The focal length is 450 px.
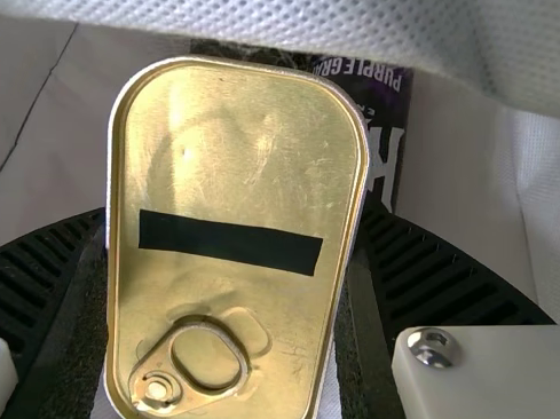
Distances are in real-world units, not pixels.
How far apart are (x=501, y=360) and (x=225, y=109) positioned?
63 millimetres

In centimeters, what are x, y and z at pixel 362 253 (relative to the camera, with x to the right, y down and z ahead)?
(1.7, 0.9, 9.6)

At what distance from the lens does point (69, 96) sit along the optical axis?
201 millimetres

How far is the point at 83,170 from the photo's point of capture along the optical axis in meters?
0.189

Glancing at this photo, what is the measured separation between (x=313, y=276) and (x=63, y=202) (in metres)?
0.130

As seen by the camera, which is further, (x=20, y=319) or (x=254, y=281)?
(x=254, y=281)

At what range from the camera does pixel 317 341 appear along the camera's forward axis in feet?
0.343

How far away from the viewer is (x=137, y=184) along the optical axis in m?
0.095

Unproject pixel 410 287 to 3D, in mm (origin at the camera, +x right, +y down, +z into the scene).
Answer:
(25, 15, 88)

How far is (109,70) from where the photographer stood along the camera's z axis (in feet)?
0.683

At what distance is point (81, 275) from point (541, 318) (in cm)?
8.3

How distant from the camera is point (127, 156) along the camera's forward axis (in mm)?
93

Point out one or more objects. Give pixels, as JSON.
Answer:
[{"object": "can", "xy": [384, 117]}]

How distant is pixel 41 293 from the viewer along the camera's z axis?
0.082 m

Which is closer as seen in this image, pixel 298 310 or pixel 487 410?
pixel 487 410

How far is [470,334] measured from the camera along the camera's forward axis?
6.7cm

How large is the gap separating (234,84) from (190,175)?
2.1 cm
